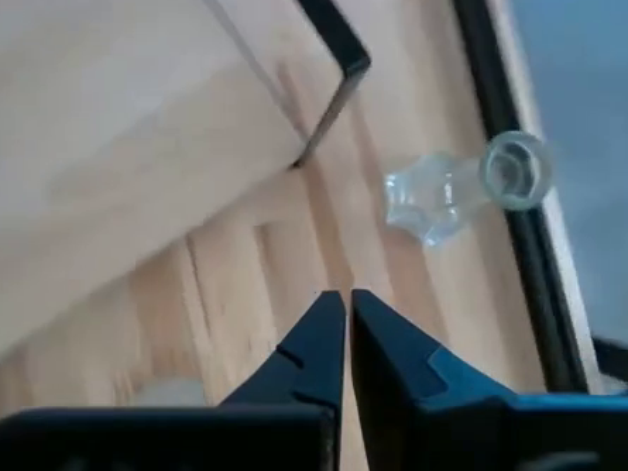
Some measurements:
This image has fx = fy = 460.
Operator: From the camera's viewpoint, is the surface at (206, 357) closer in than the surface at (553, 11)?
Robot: yes
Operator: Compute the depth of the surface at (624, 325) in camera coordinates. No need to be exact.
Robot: The estimated depth of the surface at (624, 325) from the camera is 128 centimetres.
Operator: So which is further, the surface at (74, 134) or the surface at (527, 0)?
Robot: Given the surface at (74, 134) and the surface at (527, 0), the farther one from the lens is the surface at (527, 0).
